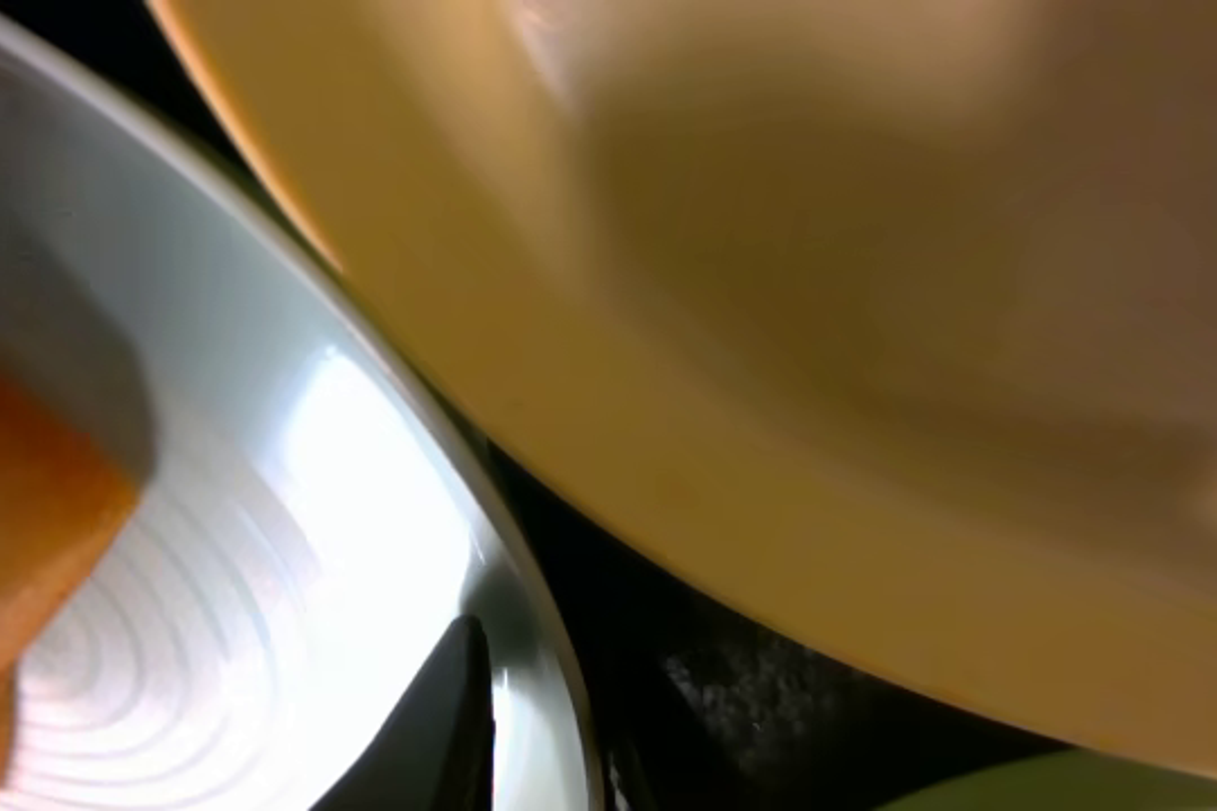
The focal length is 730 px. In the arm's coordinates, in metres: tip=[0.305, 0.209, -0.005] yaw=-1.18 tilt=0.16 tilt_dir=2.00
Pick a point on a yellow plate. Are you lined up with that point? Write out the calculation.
Yellow plate: at (551, 165)
Spot straight below the gripper: (515, 668)
Gap right in the picture ~ 0.003 m
Gap up in the picture ~ 0.063 m
Picture right, in the arm's axes = (cos(yaw), sin(yaw)) = (cos(-1.18), sin(-1.18)) = (0.381, -0.925)
Picture up, in the arm's axes = (-sin(yaw), cos(yaw)) = (0.925, 0.381)
Move = gap right * picture right + gap up * picture up = 0.003 * (0.381, -0.925) + 0.063 * (0.925, 0.381) = (0.059, 0.021) m
Goal = tip + move = (0.305, 0.209) + (0.059, 0.021) = (0.364, 0.230) m
Length of the move = sqrt(0.059**2 + 0.021**2) = 0.063 m
Lined up (within 0.02 m)? 0.063 >= 0.02, so no
